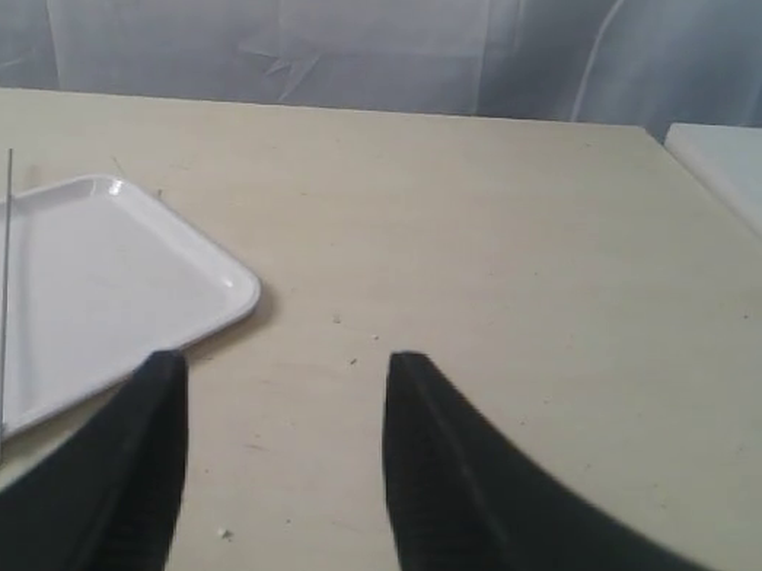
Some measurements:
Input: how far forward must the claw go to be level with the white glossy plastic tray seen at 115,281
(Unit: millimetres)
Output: 290
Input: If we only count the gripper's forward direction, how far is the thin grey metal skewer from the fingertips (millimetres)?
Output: 229
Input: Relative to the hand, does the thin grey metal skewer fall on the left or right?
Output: left
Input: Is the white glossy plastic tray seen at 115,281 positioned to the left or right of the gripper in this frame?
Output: left
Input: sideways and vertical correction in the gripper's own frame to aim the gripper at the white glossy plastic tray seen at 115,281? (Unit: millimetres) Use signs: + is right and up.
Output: -103, -118
